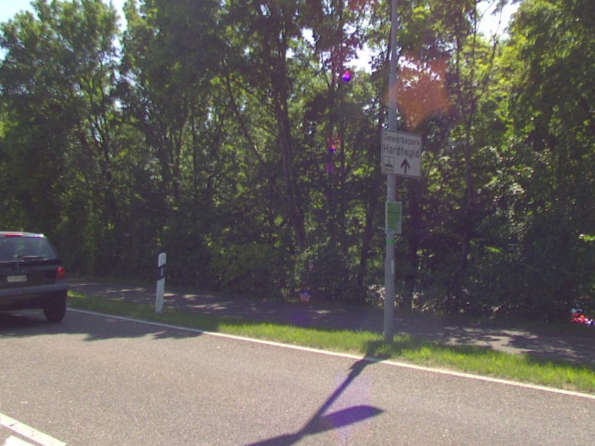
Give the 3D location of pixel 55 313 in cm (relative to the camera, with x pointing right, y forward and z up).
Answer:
(-329, 870, -120)

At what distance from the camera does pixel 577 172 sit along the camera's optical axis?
1164 centimetres

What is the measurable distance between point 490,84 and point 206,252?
9.93 m

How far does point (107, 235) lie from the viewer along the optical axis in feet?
84.8

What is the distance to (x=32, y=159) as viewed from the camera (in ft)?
75.6

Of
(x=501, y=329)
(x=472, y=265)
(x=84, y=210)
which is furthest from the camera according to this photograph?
(x=84, y=210)

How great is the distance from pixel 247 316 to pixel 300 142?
9718mm

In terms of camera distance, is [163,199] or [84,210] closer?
[163,199]

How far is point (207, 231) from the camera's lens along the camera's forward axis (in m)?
20.1

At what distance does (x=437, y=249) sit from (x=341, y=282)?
2484mm

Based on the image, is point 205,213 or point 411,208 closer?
point 411,208

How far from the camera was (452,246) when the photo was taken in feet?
46.6

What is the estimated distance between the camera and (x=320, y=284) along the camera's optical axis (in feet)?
52.7

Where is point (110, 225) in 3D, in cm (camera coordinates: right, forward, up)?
(-747, 2559, -9)

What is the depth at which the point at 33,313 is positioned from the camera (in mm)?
8455

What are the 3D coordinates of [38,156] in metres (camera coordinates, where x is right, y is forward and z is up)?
(-9.78, 24.21, 2.46)

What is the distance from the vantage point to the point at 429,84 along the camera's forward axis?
48.5 feet

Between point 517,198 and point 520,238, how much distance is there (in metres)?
1.35

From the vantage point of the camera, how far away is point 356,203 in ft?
55.0

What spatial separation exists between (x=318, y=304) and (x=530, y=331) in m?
5.78

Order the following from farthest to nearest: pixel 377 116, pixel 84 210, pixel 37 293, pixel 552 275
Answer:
pixel 84 210
pixel 377 116
pixel 552 275
pixel 37 293

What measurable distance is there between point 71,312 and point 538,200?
950cm

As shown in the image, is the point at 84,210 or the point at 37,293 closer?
the point at 37,293
